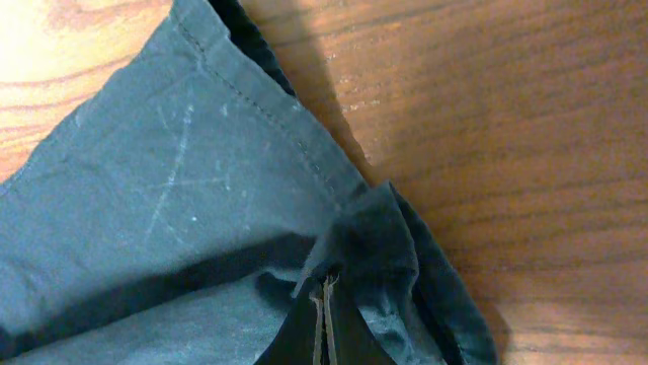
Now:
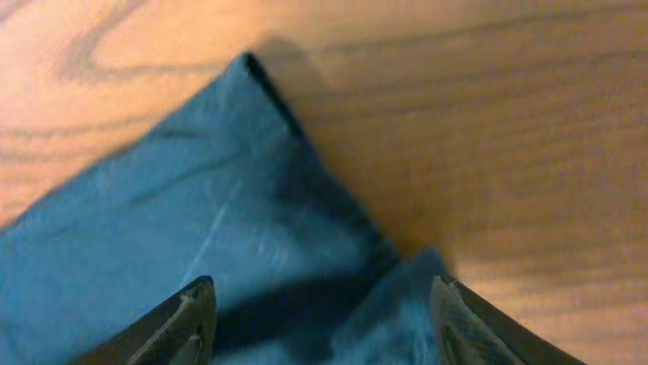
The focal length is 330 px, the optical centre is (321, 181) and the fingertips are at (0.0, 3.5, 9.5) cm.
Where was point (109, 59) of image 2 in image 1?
[92, 1]
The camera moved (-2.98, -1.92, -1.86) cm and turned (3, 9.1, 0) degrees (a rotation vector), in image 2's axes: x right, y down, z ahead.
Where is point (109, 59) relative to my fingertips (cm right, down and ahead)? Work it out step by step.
In image 1: (92, 1)
Lens distortion: small
Without the rotation = (92, 1) rotated by (-3, -9.1, 0) degrees = (13, 0)
Shift in x = 13 − 109 = -96 px
Pixels from centre = 13 − 321 = -308 px
Depth = (focal length × move right − pixels from centre × move ahead) / shift = (330 × (-2.98) − (-308) × (-1.86)) / (-96) = (-983.4 − 572.88) / (-96) = -1556.28 / (-96) = 16.2 cm
Right of the camera = (x − centre x) × depth / focal length = (109 − 321) × 16.2 / 330 = -10.4 cm
Down from the camera = (y − centre y) × depth / focal length = (59 − 181) × 16.2 / 330 = -6.0 cm
From the fingertips = (right, down, depth) − fingertips = (-10.4, -6.0, 16.2) − (0.0, 3.5, 9.5) = (-10.4, -9.5, 6.7) cm
Would closing now pinch that exact spot? no
